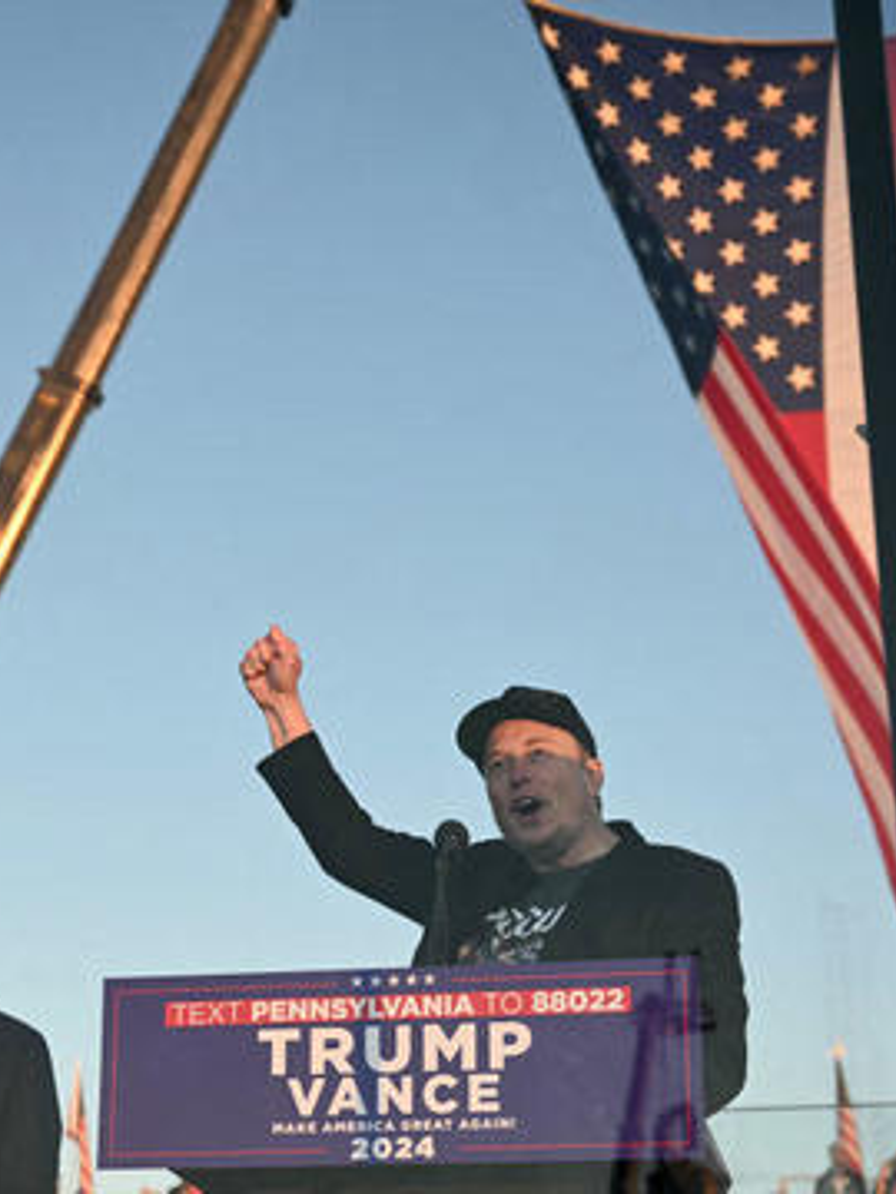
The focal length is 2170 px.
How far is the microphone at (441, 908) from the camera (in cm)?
435.2
